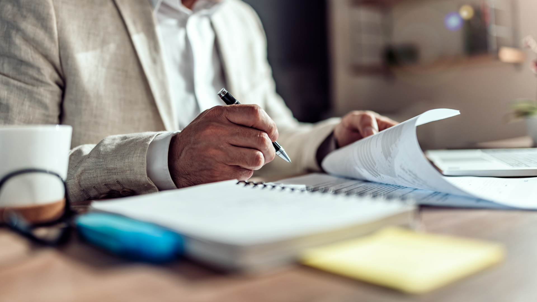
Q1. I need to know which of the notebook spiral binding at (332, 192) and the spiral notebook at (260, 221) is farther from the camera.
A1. The notebook spiral binding.

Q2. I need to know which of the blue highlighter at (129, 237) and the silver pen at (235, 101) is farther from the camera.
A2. The silver pen.

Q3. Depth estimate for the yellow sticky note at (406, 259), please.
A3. 29.5 cm.

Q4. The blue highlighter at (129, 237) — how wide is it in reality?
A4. 2.5 cm.

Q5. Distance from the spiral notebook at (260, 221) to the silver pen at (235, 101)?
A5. 35.2 cm.

